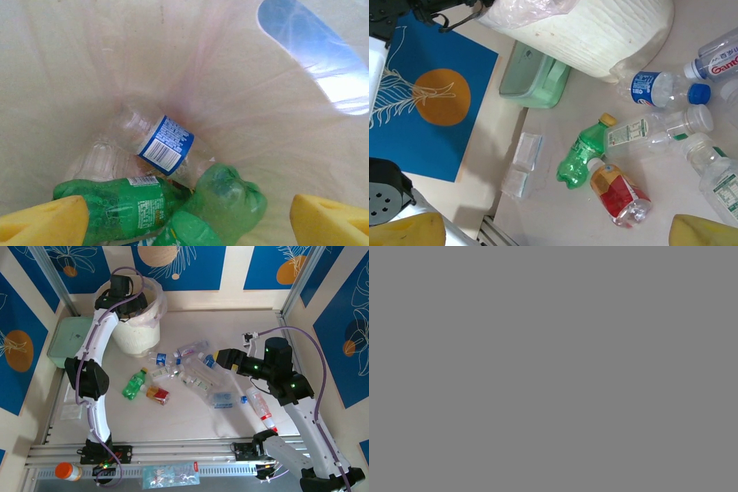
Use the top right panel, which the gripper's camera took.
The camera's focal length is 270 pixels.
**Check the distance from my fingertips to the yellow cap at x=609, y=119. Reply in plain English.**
The fingertips are 42.3cm from the yellow cap at x=609, y=119.

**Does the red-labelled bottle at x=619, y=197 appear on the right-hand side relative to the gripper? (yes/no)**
Yes.

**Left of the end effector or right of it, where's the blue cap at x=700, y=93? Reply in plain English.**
My answer: right.

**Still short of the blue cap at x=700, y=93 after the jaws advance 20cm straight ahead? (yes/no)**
Yes.

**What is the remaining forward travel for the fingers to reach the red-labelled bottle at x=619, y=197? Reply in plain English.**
I'd say 24.6cm.

